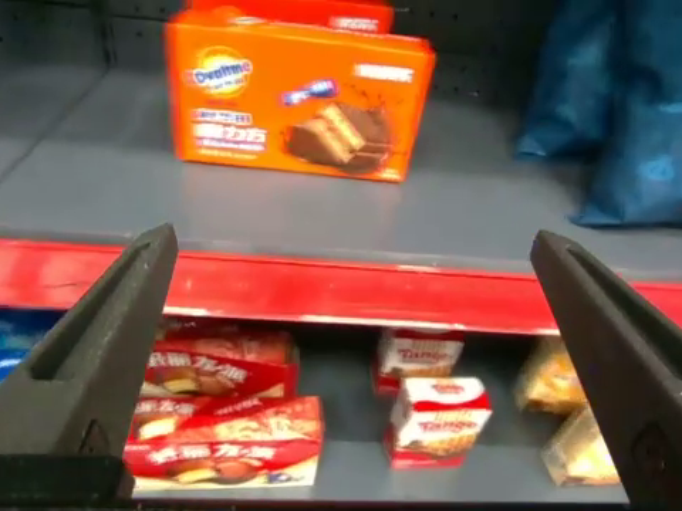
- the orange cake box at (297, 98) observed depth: 33.5cm
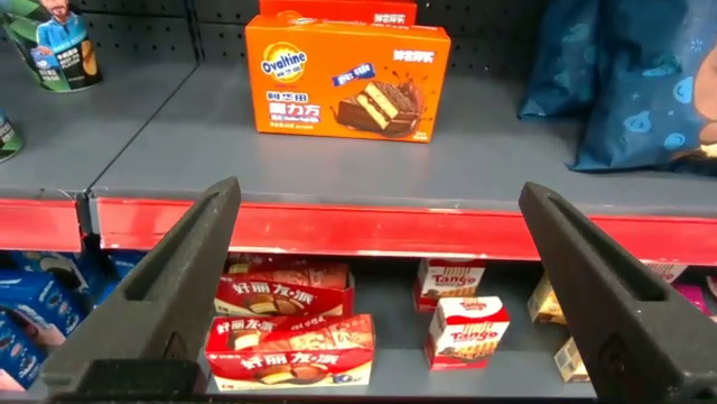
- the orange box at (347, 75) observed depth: 33.5cm
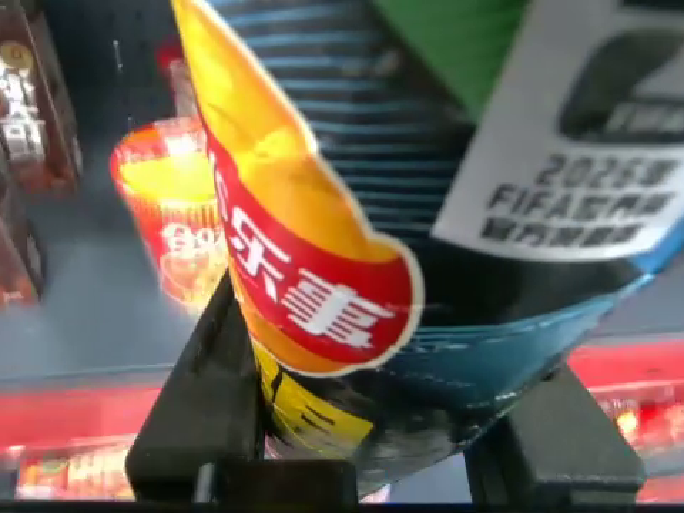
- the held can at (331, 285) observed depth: 4.9cm
